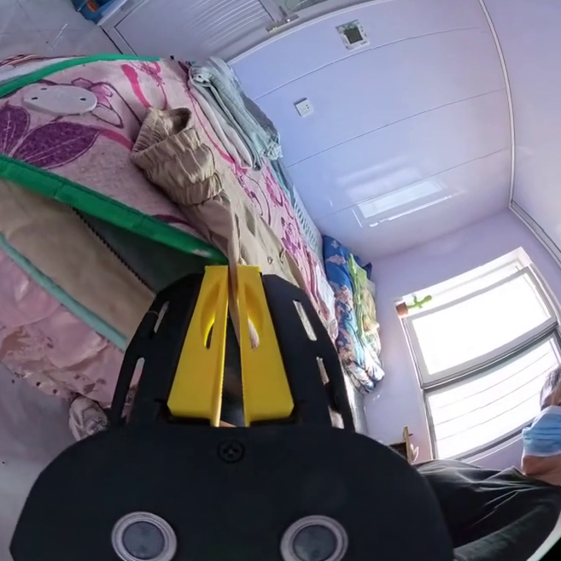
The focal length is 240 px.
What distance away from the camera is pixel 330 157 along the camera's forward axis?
1863 millimetres

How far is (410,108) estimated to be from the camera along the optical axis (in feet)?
4.982

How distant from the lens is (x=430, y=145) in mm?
1740

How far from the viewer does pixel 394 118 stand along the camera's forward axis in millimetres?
1598

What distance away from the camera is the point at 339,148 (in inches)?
71.02

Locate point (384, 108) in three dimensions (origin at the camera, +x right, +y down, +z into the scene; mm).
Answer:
(894, -1324, 1547)

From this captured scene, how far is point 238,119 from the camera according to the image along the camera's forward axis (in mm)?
617

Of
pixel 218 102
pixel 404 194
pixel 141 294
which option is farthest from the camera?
pixel 404 194

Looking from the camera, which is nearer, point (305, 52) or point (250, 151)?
point (250, 151)

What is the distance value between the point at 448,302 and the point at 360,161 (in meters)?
1.576

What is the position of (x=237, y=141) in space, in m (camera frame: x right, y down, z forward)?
(-0.120, -0.431, 0.660)

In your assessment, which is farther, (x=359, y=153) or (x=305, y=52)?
(x=359, y=153)

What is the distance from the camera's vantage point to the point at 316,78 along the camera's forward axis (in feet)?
4.569

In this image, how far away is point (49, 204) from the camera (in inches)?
5.74

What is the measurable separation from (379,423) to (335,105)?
2.518 meters

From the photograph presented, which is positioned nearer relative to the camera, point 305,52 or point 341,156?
point 305,52

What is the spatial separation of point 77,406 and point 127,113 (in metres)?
0.760

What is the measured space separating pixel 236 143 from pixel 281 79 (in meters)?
1.282

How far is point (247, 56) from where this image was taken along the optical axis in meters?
1.250

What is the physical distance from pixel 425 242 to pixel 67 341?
3054mm

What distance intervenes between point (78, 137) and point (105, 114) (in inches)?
2.62

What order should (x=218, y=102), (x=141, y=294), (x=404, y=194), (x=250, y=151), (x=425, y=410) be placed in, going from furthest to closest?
(x=404, y=194)
(x=425, y=410)
(x=250, y=151)
(x=218, y=102)
(x=141, y=294)

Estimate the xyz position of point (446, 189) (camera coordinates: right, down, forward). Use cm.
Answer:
(171.7, -86.9, 204.9)
